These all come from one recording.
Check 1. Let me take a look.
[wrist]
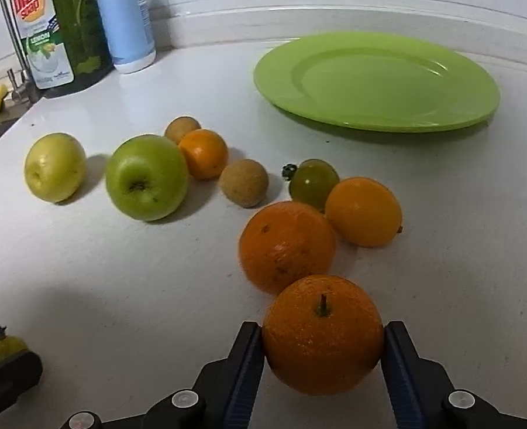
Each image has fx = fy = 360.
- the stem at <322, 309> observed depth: 101 mm
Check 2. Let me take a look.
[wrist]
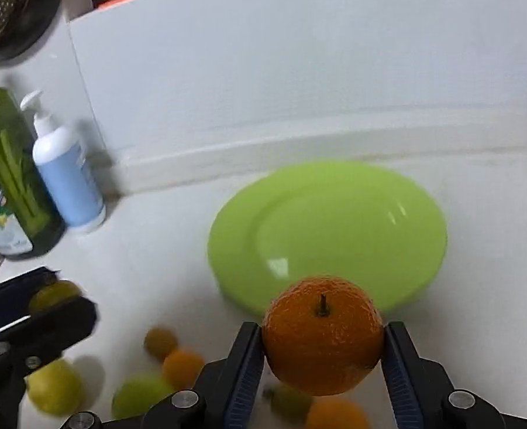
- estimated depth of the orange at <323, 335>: 101 mm
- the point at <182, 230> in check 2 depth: 401 mm
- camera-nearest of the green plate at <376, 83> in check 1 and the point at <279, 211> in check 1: the point at <279, 211> in check 1
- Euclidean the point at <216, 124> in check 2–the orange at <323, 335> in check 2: 382 mm
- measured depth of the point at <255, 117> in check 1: 291 mm
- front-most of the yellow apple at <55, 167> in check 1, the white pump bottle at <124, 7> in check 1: the yellow apple
